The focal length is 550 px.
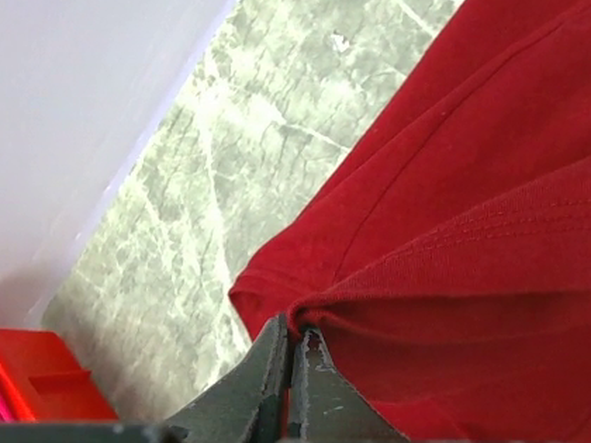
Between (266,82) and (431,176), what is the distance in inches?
5.37

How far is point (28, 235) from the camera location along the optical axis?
15.82 inches

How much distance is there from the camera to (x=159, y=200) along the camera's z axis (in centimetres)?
39.1

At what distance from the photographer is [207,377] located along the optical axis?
0.348m

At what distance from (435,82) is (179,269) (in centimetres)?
20.1

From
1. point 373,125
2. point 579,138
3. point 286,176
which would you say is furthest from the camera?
point 286,176

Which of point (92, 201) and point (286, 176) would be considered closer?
point (286, 176)

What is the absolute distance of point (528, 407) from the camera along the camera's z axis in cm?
24.0

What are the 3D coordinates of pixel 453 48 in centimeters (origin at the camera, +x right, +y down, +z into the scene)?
(8.2, -8.9, 28.9)

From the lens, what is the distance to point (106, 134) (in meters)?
0.391

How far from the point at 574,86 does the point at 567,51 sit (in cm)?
1.6

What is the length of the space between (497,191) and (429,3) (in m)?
0.119

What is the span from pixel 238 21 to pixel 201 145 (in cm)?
8.5

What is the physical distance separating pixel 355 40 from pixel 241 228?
0.132 meters

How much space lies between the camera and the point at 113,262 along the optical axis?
40.6 cm

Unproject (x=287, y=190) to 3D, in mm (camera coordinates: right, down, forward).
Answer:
(-4, -18, 339)

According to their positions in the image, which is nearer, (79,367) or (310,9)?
(310,9)

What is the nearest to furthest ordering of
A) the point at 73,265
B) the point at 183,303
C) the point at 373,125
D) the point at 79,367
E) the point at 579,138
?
the point at 579,138
the point at 373,125
the point at 183,303
the point at 79,367
the point at 73,265

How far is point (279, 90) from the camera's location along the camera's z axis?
1.161ft

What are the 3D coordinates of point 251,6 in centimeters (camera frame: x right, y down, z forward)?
(-2.9, -14.1, 37.6)

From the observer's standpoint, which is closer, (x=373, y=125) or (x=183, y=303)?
(x=373, y=125)

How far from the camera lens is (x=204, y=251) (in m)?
0.364

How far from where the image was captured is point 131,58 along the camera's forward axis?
1.212ft
